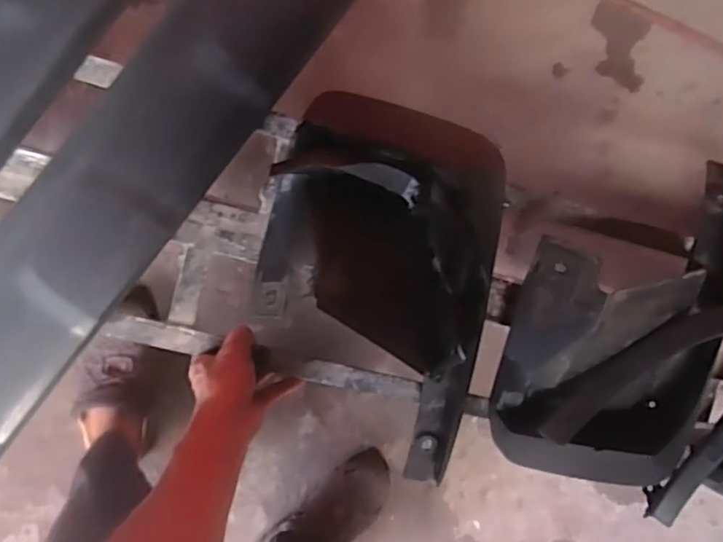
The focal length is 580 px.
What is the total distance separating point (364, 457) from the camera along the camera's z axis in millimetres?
999

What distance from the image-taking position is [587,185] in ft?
3.17

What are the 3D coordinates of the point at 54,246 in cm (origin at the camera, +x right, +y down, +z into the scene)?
(-28.8, -2.3, 56.8)

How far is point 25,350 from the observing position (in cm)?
58.0

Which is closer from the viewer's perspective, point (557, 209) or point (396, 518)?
point (557, 209)

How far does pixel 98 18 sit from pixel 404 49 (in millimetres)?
500

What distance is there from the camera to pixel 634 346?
60.7 centimetres

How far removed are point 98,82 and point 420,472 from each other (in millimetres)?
529

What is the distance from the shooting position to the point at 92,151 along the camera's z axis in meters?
0.56

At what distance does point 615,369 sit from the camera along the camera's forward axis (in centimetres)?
59.5

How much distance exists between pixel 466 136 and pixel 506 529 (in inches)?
29.41

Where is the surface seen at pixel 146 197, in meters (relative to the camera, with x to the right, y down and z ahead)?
(-0.206, -0.071, 0.576)

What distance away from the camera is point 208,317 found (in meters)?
0.62

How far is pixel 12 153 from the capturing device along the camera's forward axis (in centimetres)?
59.1

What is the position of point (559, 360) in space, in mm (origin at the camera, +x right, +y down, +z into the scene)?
(205, 92, 591)

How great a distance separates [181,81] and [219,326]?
0.802 ft

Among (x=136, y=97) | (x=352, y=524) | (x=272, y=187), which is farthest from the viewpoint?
(x=352, y=524)

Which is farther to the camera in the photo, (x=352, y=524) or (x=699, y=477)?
(x=352, y=524)

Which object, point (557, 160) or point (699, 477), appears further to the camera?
point (557, 160)

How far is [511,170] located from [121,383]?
704 mm

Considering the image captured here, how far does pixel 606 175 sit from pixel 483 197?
18.97 inches

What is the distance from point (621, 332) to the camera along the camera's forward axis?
1.869 ft

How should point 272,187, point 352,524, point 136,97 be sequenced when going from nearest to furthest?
point 136,97 < point 272,187 < point 352,524
